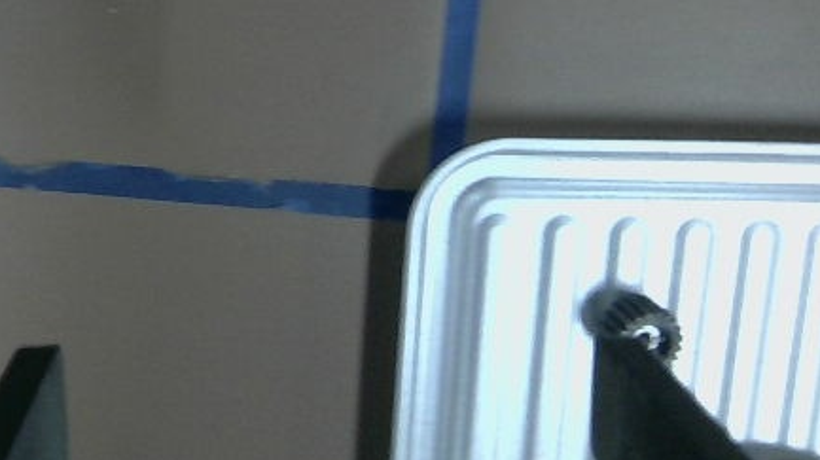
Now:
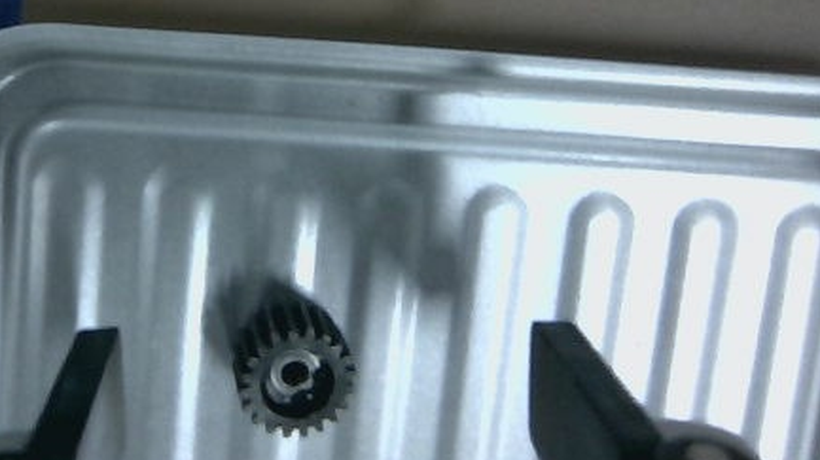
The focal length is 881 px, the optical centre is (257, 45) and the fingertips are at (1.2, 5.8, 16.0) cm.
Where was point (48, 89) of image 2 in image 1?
[500, 175]
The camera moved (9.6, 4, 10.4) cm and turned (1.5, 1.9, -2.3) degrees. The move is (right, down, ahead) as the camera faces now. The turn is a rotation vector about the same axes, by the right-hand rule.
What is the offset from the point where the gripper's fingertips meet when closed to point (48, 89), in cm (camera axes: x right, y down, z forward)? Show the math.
Match in image 1: (500, 175)
Lens distortion: small
Without the rotation = (500, 175) rotated by (-1.5, -1.9, 2.3) degrees = (464, 207)
Disparity in x = 464 - 48 = 416 px
Pixels from centre = 464 - 257 = 207 px
Depth = (focal length × move right - pixels from centre × move ahead) / disparity = (881 × 9.6 - 207 × 10.4) / 416 = (8457.6 - 2152.8) / 416 = 6304.8 / 416 = 15.2 cm
Right of the camera = (x - centre x) × depth / focal length = (48 - 257) × 15.2 / 881 = -3.6 cm
Down from the camera = (y - centre y) × depth / focal length = (89 - 45) × 15.2 / 881 = 0.8 cm
From the fingertips = (right, down, depth) - fingertips = (-3.6, 0.8, 15.2) - (1.2, 5.8, 16.0) = (-4.8, -5.0, -0.8) cm
If I closed now, would that point be between the fingertips? no
